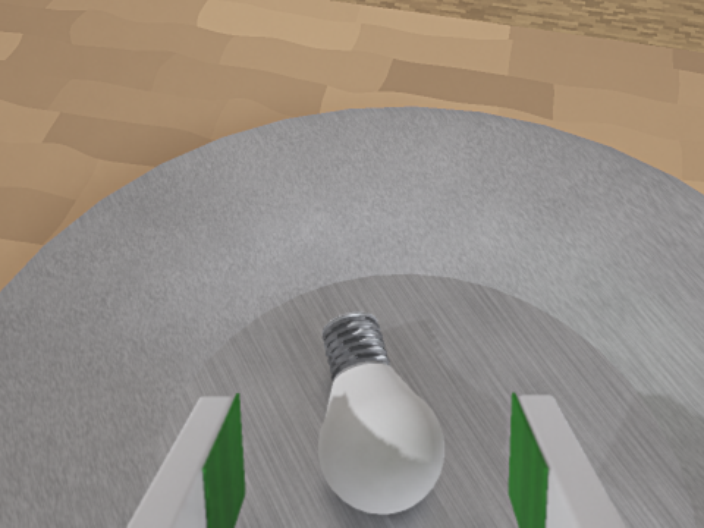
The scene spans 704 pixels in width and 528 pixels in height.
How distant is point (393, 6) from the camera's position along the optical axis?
4.788ft

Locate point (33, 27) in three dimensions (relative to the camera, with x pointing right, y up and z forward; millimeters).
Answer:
(-117, 87, 265)

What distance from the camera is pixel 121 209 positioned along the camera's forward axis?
0.19 meters

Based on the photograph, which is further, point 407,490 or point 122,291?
point 122,291

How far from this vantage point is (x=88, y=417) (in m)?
0.17

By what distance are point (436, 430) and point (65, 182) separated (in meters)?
0.14

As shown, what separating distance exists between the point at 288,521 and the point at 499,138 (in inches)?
4.54

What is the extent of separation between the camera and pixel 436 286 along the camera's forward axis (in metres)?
0.19

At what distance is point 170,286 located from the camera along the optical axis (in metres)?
0.18

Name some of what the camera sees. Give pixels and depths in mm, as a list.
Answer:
- plate [458,307]: 190 mm
- bulb [374,424]: 143 mm

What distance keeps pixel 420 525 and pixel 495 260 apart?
7.3 centimetres

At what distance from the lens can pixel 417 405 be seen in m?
0.15

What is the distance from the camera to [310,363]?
0.18m

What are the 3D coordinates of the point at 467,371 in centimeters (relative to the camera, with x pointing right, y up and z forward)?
(2.8, -2.7, 17.9)

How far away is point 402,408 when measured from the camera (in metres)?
0.15

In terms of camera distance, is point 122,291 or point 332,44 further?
point 332,44

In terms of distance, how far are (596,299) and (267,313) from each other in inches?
3.34
